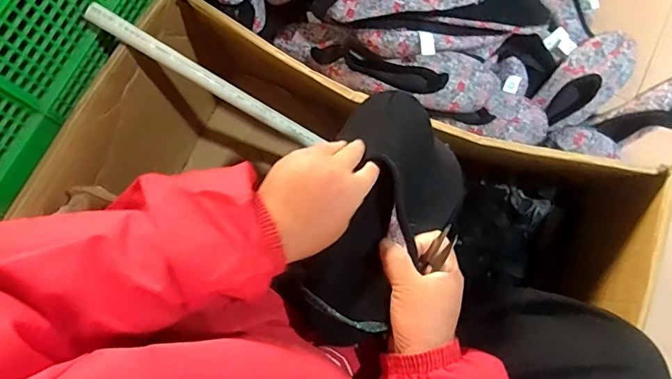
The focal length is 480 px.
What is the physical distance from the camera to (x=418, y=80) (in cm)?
71.7

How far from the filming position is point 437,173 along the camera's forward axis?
19.42 inches

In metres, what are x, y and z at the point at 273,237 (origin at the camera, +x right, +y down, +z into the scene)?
(-0.050, 0.038, 0.374)

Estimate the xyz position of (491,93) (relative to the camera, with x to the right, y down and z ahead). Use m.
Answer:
(0.241, -0.150, 0.738)

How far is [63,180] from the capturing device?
627 millimetres

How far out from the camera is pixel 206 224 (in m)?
0.365

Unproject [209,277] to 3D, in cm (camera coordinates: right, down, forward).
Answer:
(-9.6, 6.6, 35.8)

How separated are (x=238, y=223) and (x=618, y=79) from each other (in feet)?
2.304

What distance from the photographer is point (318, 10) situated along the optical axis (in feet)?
2.264

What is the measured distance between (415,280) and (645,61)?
0.902m

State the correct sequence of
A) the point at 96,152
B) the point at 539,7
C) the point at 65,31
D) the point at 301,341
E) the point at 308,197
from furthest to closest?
the point at 539,7 > the point at 96,152 > the point at 65,31 > the point at 301,341 > the point at 308,197

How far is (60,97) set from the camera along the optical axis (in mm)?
628

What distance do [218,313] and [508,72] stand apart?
0.608 m

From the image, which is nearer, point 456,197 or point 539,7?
point 456,197

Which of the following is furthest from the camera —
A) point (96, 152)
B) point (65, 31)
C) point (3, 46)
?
point (96, 152)

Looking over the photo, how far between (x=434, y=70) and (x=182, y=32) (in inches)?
15.15

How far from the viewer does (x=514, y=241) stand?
79.2cm

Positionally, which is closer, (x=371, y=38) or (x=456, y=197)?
(x=456, y=197)

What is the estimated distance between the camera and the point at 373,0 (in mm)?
686

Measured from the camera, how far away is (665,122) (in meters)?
0.732

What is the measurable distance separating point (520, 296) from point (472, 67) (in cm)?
34.9

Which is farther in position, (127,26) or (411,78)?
(411,78)

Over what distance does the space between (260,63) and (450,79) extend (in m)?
0.349
